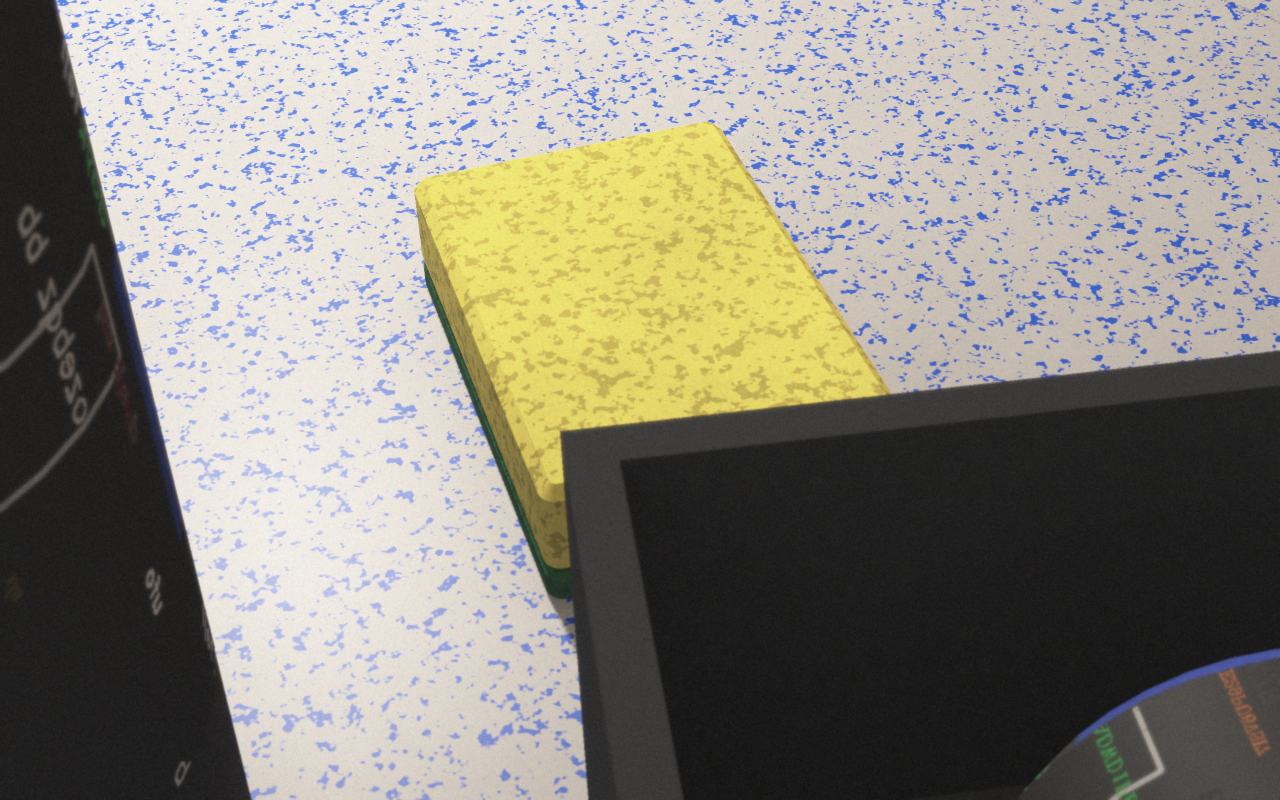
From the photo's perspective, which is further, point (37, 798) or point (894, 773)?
point (894, 773)

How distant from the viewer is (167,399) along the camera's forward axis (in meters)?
0.372

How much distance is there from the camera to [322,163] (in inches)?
16.95

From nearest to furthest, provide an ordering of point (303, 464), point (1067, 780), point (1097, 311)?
point (1067, 780)
point (303, 464)
point (1097, 311)

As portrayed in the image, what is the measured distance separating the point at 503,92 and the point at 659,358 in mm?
132

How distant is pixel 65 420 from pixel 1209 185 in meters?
0.272

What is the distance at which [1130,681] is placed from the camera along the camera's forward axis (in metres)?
0.283

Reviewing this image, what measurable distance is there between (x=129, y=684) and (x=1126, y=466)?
0.125 m

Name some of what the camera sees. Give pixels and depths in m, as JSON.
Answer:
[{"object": "sponge", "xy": [622, 304], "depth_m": 0.349}]

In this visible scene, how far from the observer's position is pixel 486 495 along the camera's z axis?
0.350m

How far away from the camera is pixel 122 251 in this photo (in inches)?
16.07

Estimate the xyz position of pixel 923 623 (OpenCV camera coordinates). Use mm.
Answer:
(38, 30, 269)

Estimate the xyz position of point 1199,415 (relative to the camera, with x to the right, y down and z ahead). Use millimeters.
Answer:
(69, 2, 251)

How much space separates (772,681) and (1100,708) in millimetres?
49

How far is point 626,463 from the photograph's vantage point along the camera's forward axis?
0.800ft

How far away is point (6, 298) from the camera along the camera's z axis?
197 millimetres

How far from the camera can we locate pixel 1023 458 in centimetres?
25.2

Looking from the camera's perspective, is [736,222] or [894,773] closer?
[894,773]
